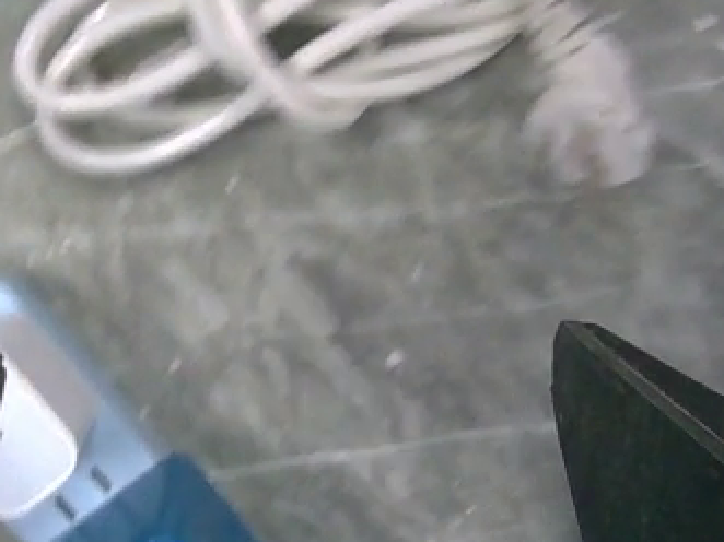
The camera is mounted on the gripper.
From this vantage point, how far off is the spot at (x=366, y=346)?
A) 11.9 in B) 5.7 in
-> A
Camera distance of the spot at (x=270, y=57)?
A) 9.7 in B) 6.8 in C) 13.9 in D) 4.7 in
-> A
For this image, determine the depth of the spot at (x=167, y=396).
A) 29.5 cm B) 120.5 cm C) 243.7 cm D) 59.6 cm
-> A
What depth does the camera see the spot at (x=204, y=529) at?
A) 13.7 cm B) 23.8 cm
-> B
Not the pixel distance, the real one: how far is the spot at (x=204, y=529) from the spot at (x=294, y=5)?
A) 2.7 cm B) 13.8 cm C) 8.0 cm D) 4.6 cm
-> B
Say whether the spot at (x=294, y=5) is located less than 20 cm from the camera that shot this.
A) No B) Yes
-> A
